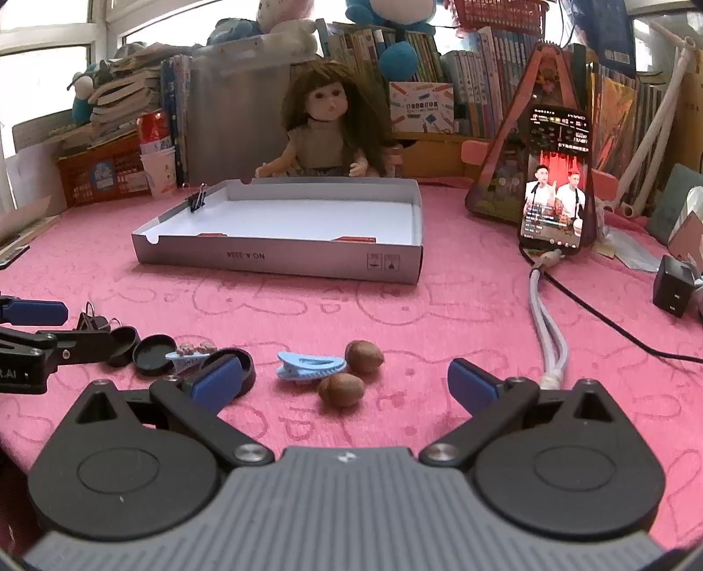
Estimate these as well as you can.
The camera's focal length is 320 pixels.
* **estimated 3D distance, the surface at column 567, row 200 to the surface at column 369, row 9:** 51 cm
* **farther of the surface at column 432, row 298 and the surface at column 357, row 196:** The surface at column 357, row 196
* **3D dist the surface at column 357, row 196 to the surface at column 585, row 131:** 32 cm
